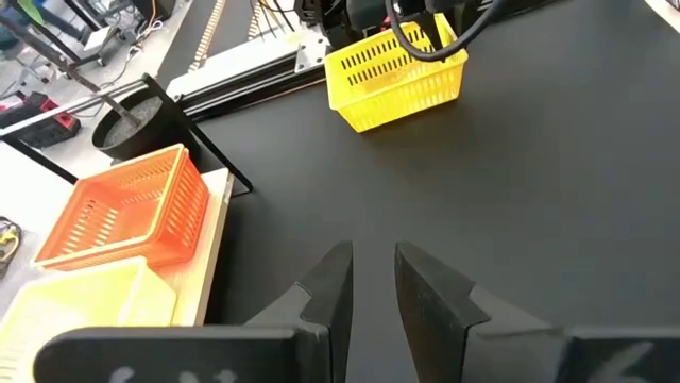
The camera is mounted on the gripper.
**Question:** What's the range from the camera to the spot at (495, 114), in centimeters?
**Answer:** 36.6 centimeters.

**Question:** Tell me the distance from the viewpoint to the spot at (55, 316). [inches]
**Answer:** 13.7 inches.

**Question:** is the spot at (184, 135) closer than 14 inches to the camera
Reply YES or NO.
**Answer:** NO.

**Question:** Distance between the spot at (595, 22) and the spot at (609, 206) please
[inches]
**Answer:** 9.6 inches.

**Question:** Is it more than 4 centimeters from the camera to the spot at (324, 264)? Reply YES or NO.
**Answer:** YES.

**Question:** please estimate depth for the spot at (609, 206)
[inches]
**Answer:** 10.8 inches.

